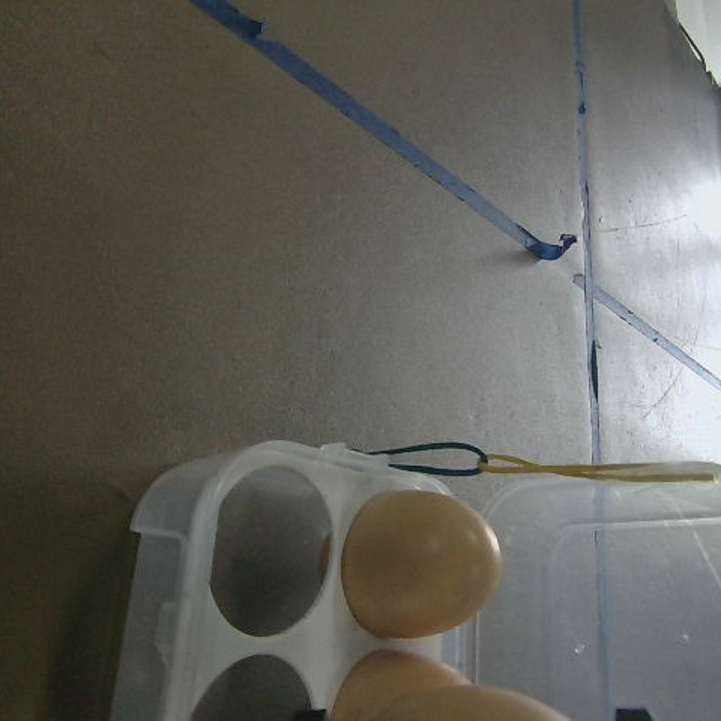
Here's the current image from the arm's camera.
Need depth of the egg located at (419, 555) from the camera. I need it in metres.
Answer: Approximately 0.196 m
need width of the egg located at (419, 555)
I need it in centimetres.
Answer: Approximately 4.6 cm
